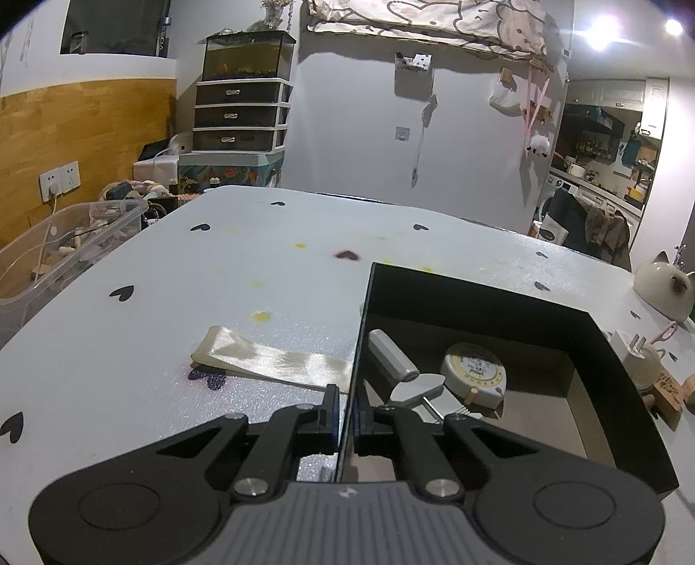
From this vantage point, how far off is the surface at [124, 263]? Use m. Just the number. 0.326
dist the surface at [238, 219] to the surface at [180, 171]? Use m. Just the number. 0.789
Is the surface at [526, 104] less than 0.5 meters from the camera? no
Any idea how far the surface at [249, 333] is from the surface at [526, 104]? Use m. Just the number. 1.414
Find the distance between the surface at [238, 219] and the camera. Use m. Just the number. 0.466
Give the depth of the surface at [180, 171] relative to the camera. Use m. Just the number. 0.994
